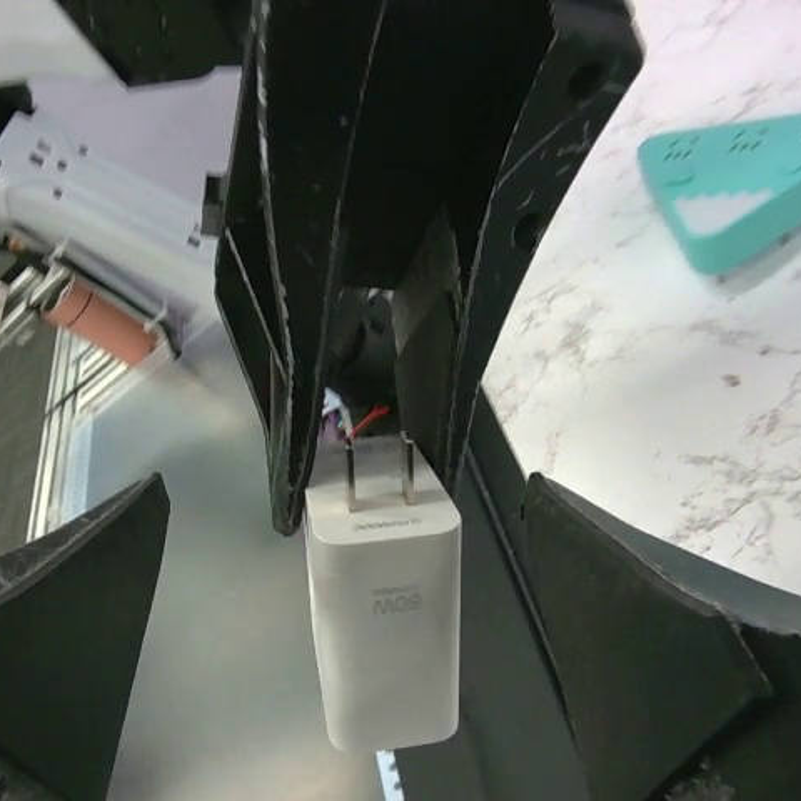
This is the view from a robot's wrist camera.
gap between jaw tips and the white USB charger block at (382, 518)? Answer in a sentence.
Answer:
Distance from the claw tips to the white USB charger block is estimated at 14 mm.
